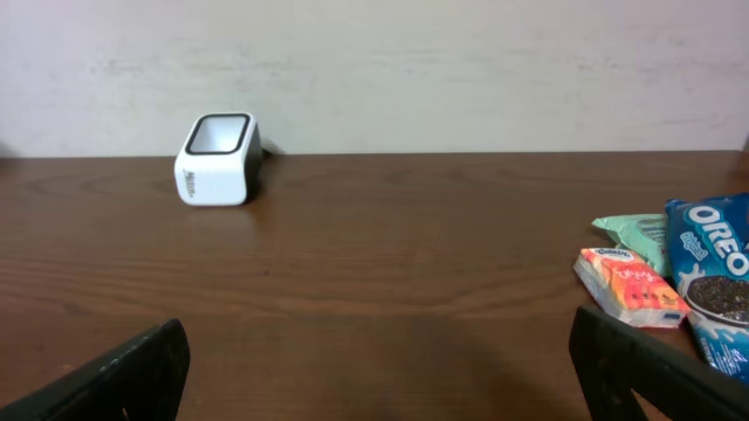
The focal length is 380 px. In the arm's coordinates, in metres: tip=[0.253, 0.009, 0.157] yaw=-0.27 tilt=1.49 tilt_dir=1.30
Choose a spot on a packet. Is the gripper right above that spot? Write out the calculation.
Packet: at (708, 227)
Spot straight below the gripper: below the picture
Gap right in the picture ≈ 0.293 m
Gap up in the picture ≈ 0.219 m
Picture right, in the arm's axes = (cos(yaw), sin(yaw)) = (cos(-0.27), sin(-0.27)) = (0.964, -0.267)
Picture up, in the arm's axes = (-sin(yaw), cos(yaw)) = (0.267, 0.964)
Move = gap right · picture right + gap up · picture up = 0.293 · (0.964, -0.267) + 0.219 · (0.267, 0.964) = (0.341, 0.133) m
New position = tip + move = (0.253, 0.009) + (0.341, 0.133) = (0.594, 0.142) m
Distance to move = √(0.341² + 0.133²) = 0.366 m
Lined up (within 0.02 m)? 0.366 ≥ 0.02, so no
